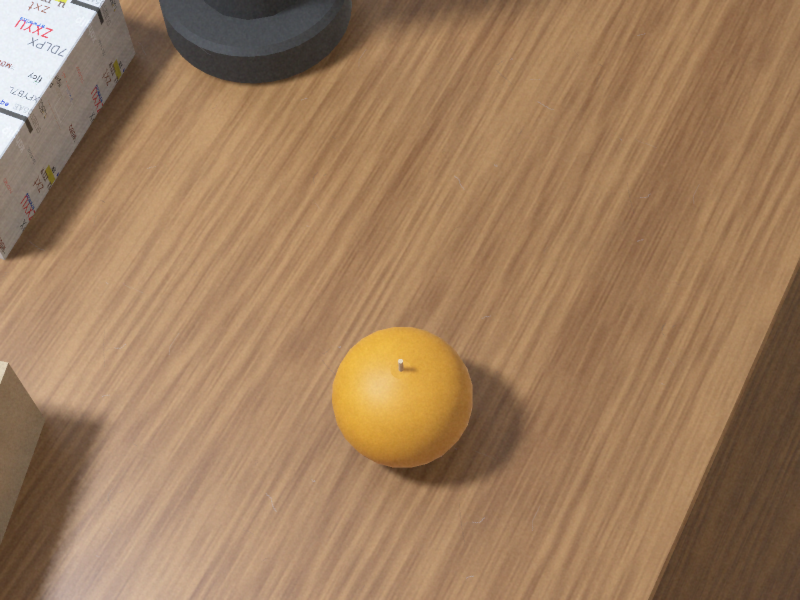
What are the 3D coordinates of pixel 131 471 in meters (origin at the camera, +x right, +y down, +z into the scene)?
(-0.147, 0.094, 0.749)

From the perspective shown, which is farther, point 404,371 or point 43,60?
point 43,60

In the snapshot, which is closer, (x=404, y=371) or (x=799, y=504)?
(x=404, y=371)

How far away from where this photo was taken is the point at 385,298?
795 mm

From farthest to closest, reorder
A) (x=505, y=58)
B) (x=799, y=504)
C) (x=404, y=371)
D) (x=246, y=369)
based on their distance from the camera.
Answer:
(x=799, y=504), (x=505, y=58), (x=246, y=369), (x=404, y=371)

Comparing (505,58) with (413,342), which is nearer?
(413,342)

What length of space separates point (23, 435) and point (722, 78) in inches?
18.64

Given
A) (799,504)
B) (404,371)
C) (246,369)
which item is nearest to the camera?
(404,371)

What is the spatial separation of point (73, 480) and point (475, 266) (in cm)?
25.8

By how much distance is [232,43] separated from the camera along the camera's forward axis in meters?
0.840

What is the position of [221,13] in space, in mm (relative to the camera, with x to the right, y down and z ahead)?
(-111, -177, 850)

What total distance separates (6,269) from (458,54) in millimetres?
310

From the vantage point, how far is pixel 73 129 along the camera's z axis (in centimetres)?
83.7

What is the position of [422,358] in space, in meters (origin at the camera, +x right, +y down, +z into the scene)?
(0.012, 0.030, 0.702)

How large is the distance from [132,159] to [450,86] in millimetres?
203

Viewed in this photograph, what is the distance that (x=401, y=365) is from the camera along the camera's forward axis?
0.691 metres

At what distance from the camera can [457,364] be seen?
0.713 metres

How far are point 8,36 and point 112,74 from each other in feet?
0.245

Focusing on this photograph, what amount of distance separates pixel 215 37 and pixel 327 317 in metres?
0.193

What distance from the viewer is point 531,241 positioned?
2.659ft

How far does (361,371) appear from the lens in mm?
703

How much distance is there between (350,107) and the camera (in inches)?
33.79

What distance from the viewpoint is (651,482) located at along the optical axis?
0.739 m
